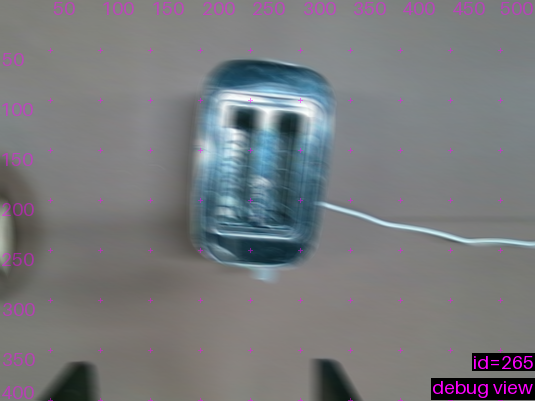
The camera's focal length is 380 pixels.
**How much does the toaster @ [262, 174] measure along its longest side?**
24.4 centimetres

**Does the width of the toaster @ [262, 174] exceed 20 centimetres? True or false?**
false

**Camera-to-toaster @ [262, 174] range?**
46.3 centimetres

